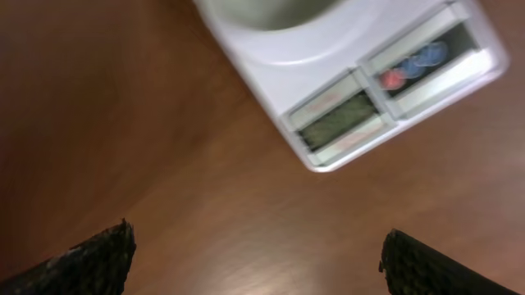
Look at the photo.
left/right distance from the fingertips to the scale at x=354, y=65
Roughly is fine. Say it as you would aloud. right by three inches
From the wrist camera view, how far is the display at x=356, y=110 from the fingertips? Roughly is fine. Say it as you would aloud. six inches
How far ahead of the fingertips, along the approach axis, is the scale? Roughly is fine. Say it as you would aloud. five inches
